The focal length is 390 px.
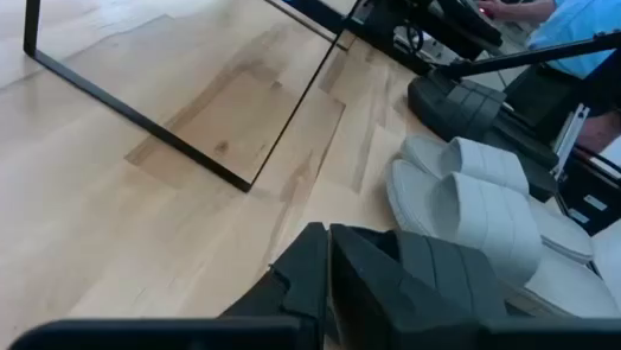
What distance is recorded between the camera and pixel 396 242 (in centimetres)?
26.5

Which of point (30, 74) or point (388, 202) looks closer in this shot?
point (30, 74)

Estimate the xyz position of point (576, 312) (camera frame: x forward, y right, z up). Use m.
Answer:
(0.369, 0.249, -0.129)

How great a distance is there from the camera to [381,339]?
6.3 centimetres

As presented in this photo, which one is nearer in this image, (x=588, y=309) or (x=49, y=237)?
(x=49, y=237)

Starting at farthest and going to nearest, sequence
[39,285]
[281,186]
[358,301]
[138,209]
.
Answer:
[281,186], [138,209], [39,285], [358,301]

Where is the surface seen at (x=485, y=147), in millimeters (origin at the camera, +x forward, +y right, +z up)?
(449, 200, 31)

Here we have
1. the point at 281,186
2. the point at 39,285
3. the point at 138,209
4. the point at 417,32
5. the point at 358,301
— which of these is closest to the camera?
the point at 358,301

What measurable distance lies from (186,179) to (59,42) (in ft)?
0.611

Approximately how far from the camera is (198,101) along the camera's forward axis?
0.368m

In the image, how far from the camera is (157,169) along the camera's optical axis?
294 mm

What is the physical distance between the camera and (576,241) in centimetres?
45.3

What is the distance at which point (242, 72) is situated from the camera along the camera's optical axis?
0.437 metres

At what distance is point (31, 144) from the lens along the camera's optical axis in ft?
0.844

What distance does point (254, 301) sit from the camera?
0.203 feet

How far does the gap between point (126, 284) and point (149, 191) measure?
7.5 centimetres

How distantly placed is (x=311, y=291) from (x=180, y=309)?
19.5 cm

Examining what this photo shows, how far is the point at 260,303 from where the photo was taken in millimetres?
62

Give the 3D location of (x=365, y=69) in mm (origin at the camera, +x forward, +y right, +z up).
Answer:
(636, 90, 174)

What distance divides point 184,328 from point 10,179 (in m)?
0.270

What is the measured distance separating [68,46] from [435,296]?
15.35 inches

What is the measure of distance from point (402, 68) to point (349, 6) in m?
0.481
